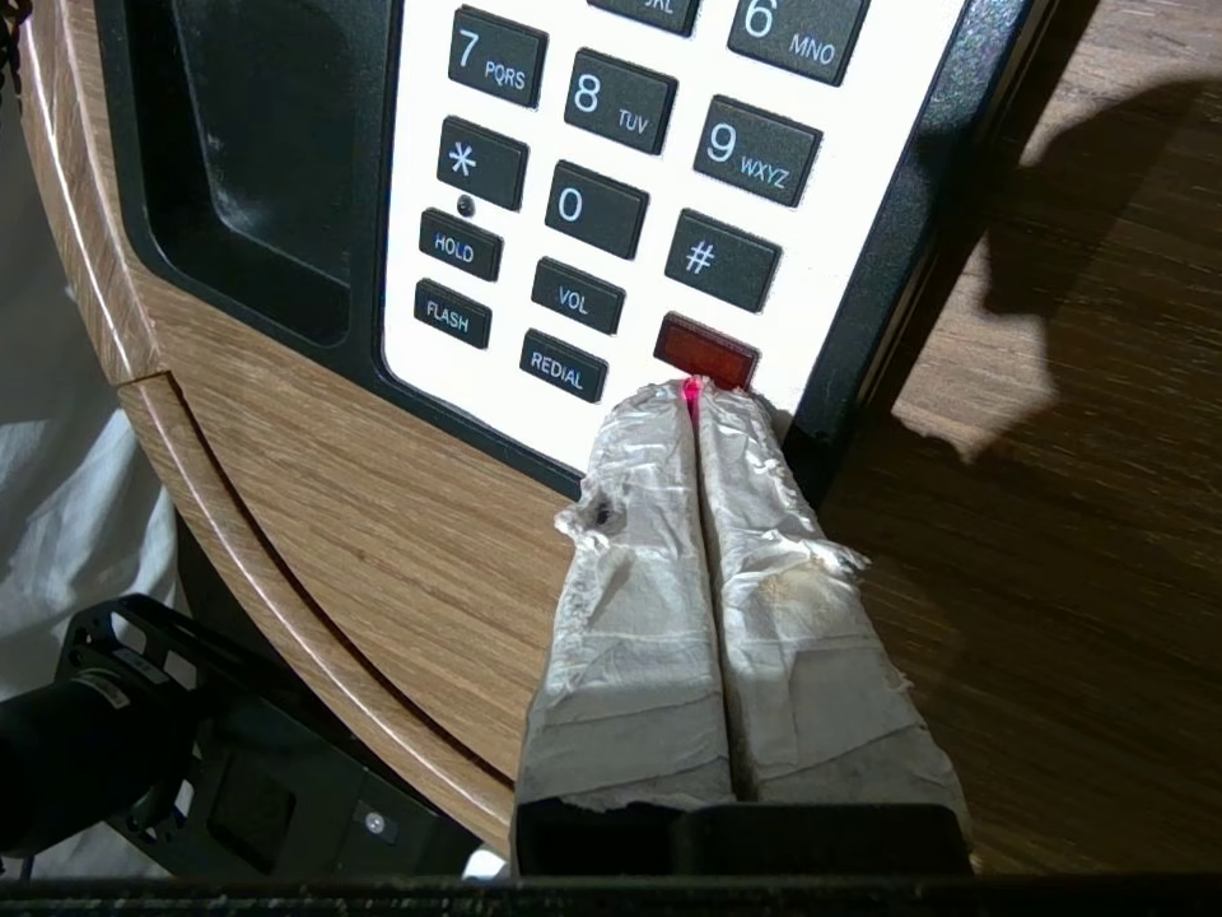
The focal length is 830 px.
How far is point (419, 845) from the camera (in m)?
0.420
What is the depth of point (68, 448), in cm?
58.2
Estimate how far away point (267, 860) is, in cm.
46.1
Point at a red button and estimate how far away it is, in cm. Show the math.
Position in the image: (708, 354)
Edge pixels: (660, 334), (751, 374)
Size in pixels = √((751 - 660)² + (374 - 334)²) = 99 px
Physical size ≈ 1.5 cm
Depth = focal length · physical size / size in pixels = 830 · 1.5 / 99 = 12.6 cm
